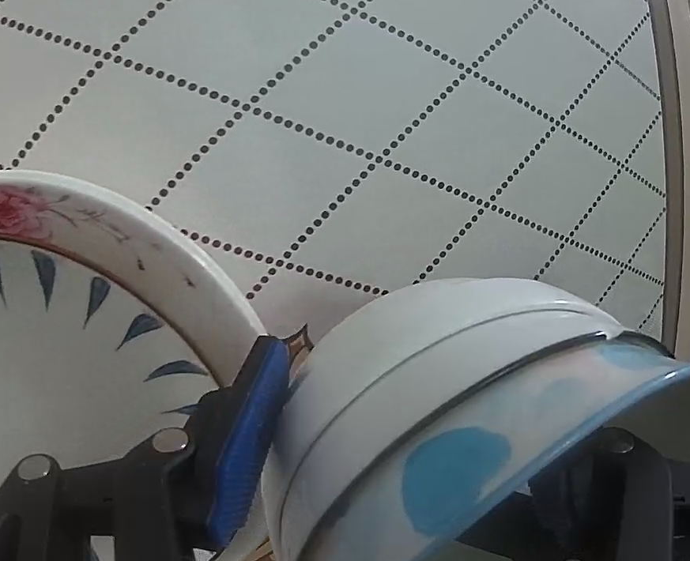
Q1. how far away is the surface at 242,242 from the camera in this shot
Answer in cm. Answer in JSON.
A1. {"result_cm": 20.0}

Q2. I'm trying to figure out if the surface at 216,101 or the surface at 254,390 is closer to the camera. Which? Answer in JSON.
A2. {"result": "surface at 254,390"}

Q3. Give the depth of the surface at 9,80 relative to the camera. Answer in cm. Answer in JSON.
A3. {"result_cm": 14.9}

